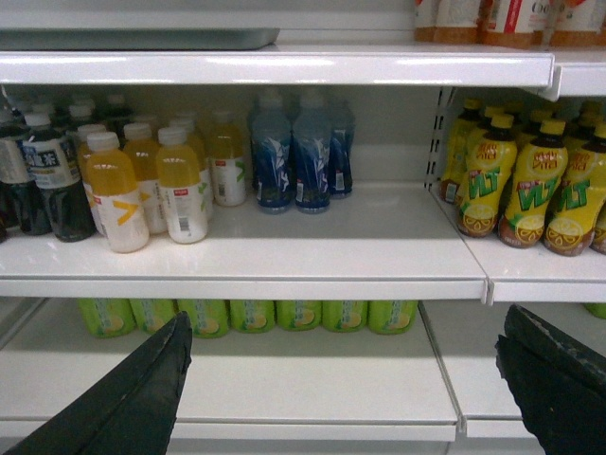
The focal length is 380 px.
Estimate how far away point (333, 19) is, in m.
0.699
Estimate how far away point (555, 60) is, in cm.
40.9
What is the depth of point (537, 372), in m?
0.085
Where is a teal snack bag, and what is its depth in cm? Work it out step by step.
Location: (390, 317)
Endpoints: (368, 317), (415, 317)
Apparent size = 415 - 368 = 47 px
Physical size ≈ 9.7 cm
Depth = focal length × physical size / apparent size = 380 × 9.7 / 47 = 78.4 cm
